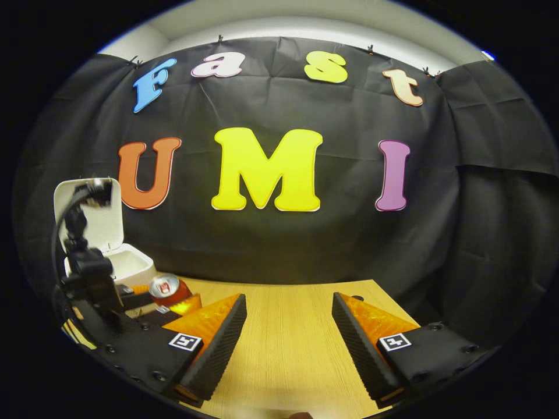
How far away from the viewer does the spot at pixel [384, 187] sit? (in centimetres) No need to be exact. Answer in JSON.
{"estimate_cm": 60}
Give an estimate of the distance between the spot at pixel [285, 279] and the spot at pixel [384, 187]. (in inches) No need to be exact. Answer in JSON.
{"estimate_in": 21}
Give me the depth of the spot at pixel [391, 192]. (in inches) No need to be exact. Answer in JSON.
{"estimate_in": 24}
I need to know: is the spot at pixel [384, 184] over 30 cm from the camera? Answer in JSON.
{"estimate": true}
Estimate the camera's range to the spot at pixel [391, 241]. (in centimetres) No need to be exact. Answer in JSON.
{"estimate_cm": 64}
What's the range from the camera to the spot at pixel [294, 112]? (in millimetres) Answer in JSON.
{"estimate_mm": 559}
